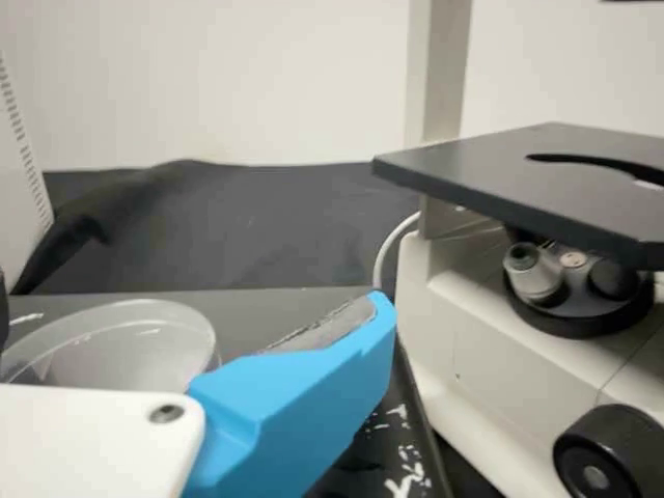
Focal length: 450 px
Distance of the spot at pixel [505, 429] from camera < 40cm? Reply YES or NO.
YES.

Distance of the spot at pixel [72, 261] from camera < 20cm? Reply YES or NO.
NO.

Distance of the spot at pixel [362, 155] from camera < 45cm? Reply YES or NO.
NO.

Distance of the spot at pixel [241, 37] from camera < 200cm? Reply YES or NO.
YES.

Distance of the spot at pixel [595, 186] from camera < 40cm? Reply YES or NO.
YES.

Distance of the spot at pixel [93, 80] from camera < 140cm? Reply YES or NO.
YES.

